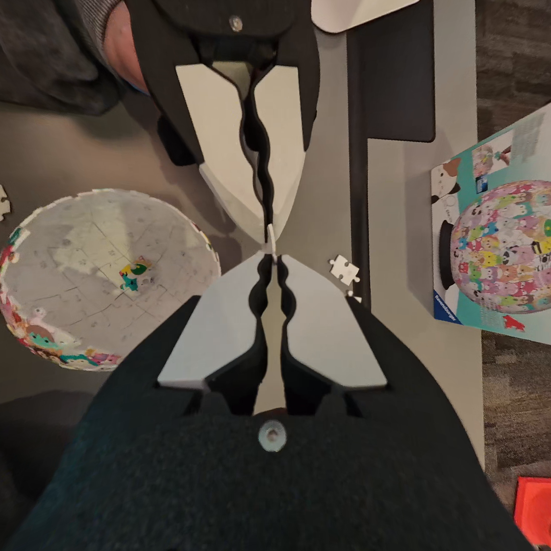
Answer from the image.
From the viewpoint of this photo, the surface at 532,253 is 0.195 m away.
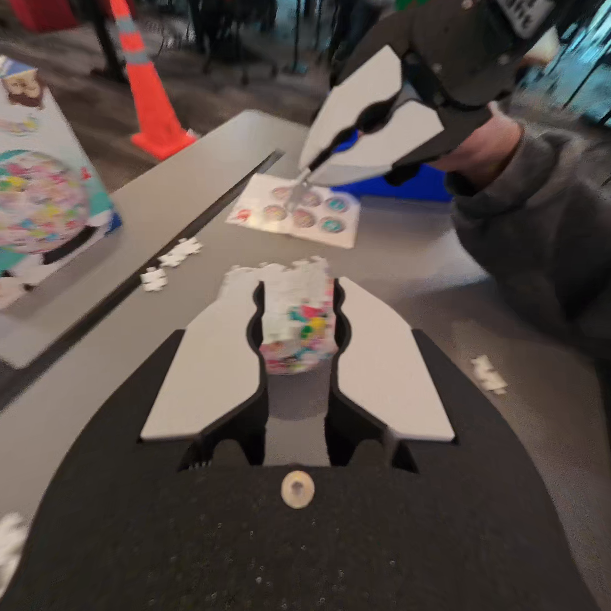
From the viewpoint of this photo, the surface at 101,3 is 2.949 m away.
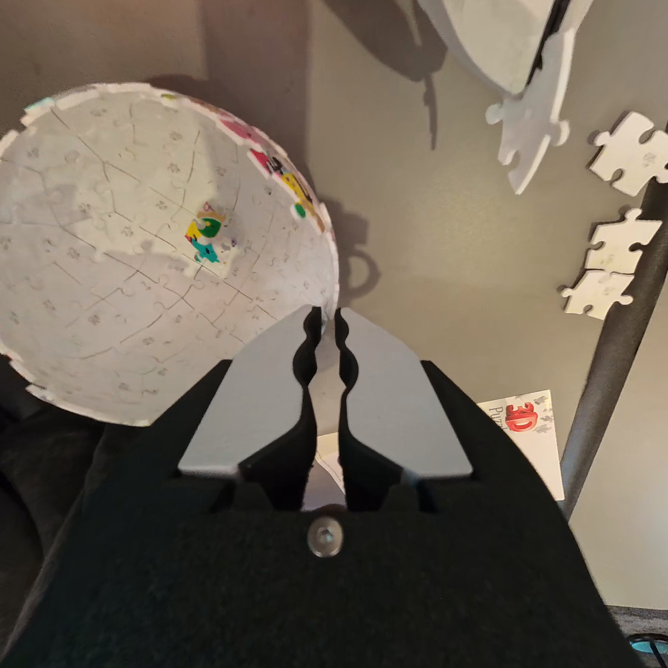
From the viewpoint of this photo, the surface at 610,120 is 0.138 m away.
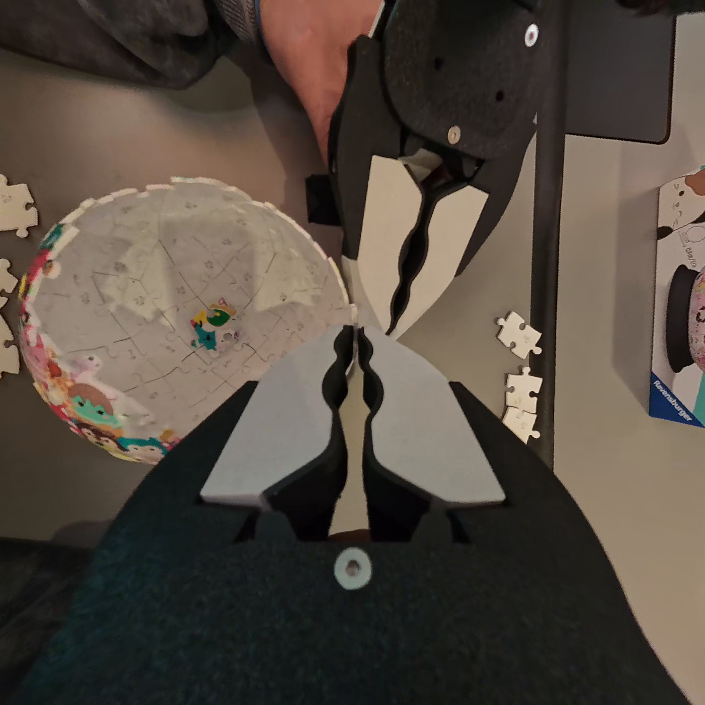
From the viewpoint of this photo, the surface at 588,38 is 0.244 m away.
